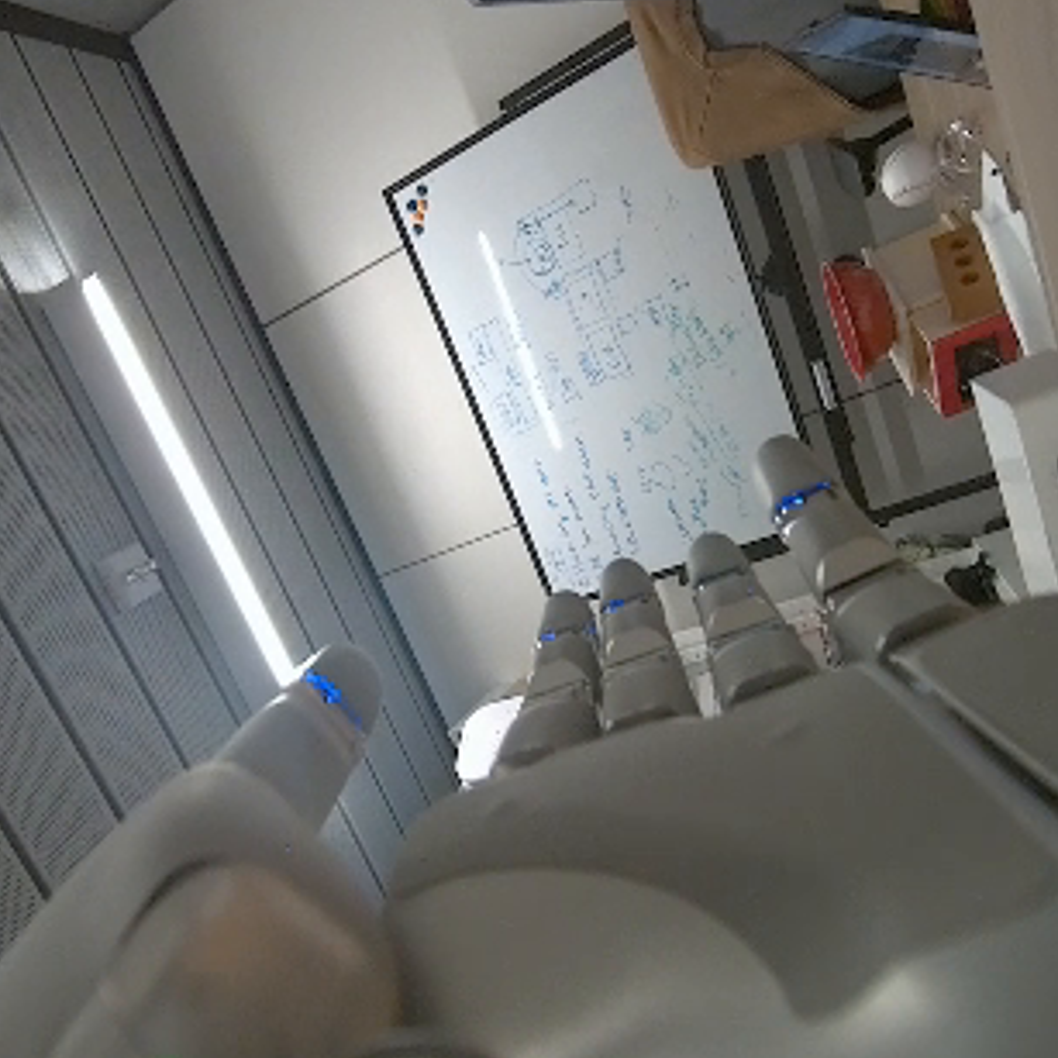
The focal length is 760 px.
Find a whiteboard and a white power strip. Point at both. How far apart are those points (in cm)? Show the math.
Whiteboard: pixel (563, 225), depth ≈ 192.4 cm
White power strip: pixel (1045, 398), depth ≈ 38.8 cm
Difference across the image ≈ 64.0 cm
Depth difference = 192.4 - 38.8 = 153.6 cm
Straight-line distance = √(difference across the image² + depth difference²) = √(64.0² + 153.6²) = 166.4 cm
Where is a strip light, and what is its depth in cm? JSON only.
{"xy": [94, 287], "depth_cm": 176.5}
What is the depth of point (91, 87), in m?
2.154
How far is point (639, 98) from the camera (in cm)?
179.2
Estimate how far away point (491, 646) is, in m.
2.655
